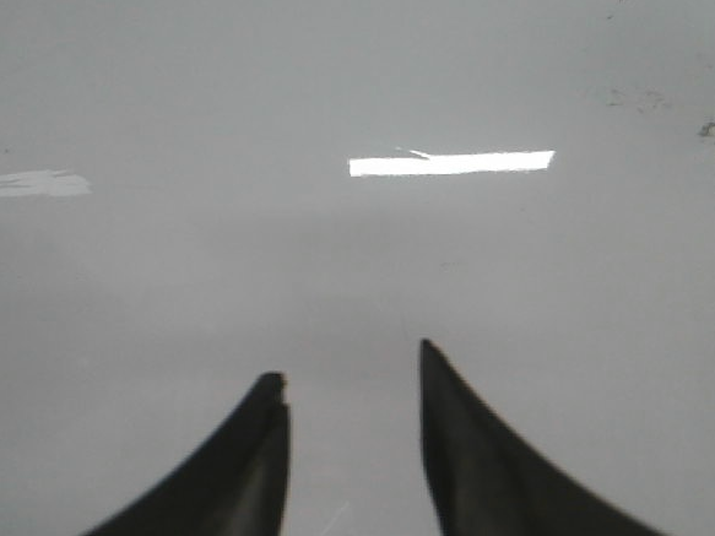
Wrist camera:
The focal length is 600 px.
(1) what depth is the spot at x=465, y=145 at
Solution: 0.347 meters
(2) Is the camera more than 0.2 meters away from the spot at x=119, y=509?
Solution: Yes
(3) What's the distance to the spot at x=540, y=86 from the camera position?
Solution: 0.340 meters
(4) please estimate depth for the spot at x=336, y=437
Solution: 0.380 meters
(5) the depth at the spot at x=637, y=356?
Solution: 0.357 meters
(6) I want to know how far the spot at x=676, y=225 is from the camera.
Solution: 0.346 meters
